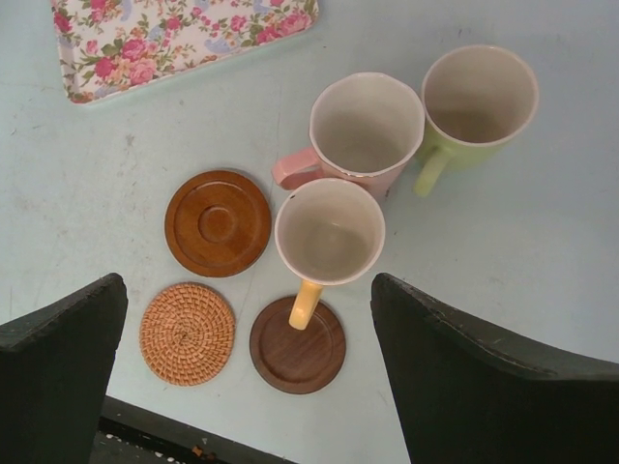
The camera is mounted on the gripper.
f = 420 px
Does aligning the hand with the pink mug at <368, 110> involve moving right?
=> Yes
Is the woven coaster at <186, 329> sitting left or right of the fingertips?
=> Left
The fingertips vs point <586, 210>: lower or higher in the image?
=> Lower
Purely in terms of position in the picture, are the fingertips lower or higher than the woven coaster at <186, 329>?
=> Higher
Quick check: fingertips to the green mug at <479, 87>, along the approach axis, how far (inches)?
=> 8.8 in
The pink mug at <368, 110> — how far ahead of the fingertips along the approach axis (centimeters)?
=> 20.7 cm
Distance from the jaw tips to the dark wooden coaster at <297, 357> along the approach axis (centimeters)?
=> 7.6 cm
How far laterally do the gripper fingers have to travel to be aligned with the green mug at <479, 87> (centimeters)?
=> Right by 18.8 cm
